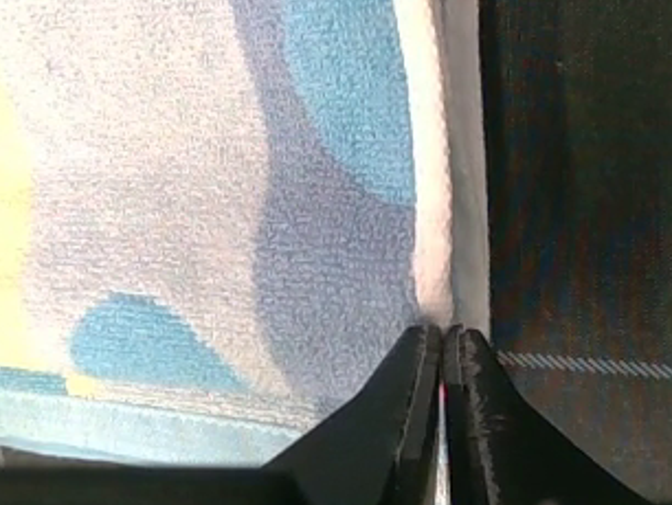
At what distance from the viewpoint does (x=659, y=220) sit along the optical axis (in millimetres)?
148

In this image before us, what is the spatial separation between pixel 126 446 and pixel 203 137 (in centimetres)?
8.9

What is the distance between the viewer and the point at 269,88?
15.9 centimetres

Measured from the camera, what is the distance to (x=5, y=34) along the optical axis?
18.1 cm

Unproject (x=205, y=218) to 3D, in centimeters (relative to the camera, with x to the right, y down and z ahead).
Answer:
(-2.5, -0.7, 17.4)

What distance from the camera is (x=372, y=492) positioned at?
0.08m

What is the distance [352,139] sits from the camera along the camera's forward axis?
0.15 m

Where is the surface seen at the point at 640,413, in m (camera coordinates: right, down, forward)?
(0.059, 0.031, 0.161)

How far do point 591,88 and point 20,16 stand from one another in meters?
0.11

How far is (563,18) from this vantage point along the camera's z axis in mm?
147

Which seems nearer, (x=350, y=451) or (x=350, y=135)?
(x=350, y=451)

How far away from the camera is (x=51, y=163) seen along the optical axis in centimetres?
19.0

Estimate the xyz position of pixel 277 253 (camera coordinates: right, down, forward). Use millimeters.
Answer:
(-11, 0, 167)

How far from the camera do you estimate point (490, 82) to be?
15.6 centimetres

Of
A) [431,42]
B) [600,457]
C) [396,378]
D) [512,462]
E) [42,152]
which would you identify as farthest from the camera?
[42,152]

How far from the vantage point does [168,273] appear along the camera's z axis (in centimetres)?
18.1

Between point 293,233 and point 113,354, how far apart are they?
0.183 ft

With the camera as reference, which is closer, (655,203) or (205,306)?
(655,203)

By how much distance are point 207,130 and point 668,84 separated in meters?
0.09

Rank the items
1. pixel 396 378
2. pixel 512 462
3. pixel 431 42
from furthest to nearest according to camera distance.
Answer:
pixel 431 42
pixel 396 378
pixel 512 462

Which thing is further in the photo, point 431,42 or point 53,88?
point 53,88

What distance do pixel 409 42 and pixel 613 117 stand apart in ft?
0.13
